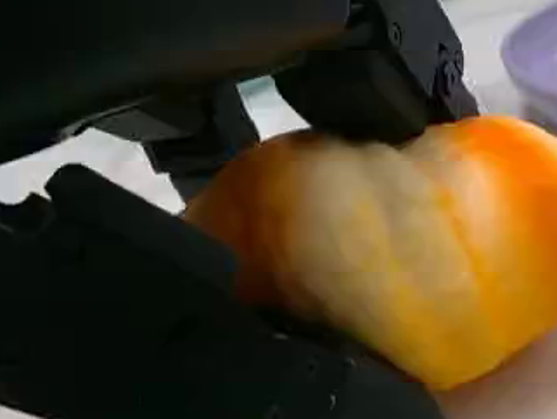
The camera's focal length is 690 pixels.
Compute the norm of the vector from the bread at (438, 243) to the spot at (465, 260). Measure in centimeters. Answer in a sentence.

The actual distance between the bread at (438, 243) and the spot at (465, 260) is close to 0.6 cm.

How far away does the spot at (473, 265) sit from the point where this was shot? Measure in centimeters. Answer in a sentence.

The spot at (473, 265) has a depth from the camera of 11.6 cm.

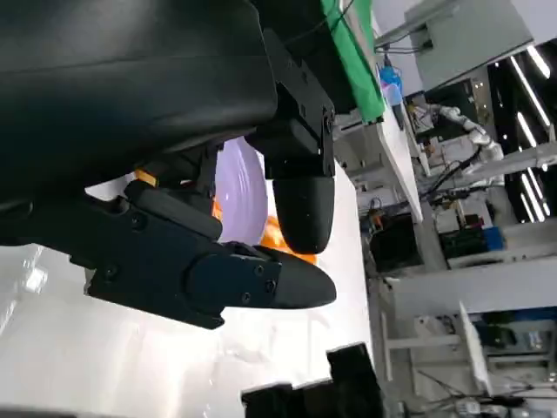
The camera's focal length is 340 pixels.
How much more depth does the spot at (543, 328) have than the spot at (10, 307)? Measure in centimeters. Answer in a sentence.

Subtracting the depth of the spot at (10, 307) from that of the spot at (543, 328) gives 360.5 cm.

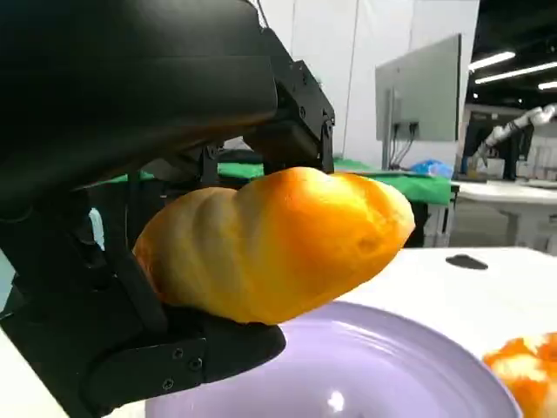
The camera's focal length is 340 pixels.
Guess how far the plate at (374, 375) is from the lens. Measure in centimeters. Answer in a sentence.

From the viewpoint of this photo, the plate at (374, 375) is 23.5 cm away.

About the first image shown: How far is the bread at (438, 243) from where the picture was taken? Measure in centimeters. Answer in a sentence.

Along the camera's viewing axis, the bread at (438, 243) is 11.6 cm out.

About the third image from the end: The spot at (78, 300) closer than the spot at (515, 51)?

Yes

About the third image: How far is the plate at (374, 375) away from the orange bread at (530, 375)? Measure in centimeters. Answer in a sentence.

Going straight from the plate at (374, 375) to the orange bread at (530, 375) covers 9.2 cm.

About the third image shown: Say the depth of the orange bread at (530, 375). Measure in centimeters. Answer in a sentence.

In camera coordinates, the orange bread at (530, 375) has a depth of 20.1 cm.

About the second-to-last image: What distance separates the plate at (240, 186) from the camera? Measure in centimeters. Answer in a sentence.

Looking through the camera, the plate at (240, 186) is about 42.0 cm away.

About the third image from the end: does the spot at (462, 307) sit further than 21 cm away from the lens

No

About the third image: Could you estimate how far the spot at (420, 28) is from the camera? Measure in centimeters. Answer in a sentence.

From where the picture was taken, the spot at (420, 28) is about 200.8 cm away.

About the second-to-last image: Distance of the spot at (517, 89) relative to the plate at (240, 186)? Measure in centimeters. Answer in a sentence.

The vector from the plate at (240, 186) to the spot at (517, 89) has a length of 504.4 cm.

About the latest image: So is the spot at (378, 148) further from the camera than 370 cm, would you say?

No

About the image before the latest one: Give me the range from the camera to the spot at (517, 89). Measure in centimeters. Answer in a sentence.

The spot at (517, 89) has a depth from the camera of 421.7 cm.

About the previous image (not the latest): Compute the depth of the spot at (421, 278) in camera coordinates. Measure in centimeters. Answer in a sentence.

Seen from the camera, the spot at (421, 278) lies at a depth of 322.6 cm.

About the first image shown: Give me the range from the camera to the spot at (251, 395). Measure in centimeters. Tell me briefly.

The depth of the spot at (251, 395) is 9.8 cm.

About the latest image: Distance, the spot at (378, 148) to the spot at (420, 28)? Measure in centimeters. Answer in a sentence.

As the crow flies, the spot at (378, 148) to the spot at (420, 28) is 73.7 cm.

